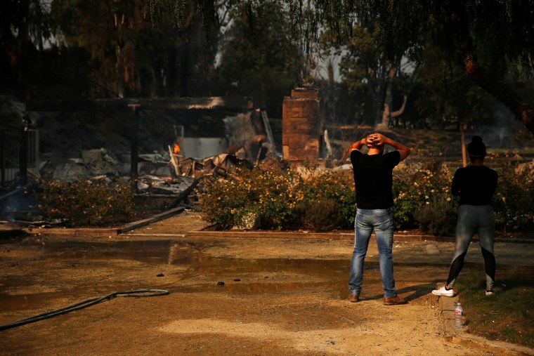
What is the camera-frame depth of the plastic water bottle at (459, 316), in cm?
704.7
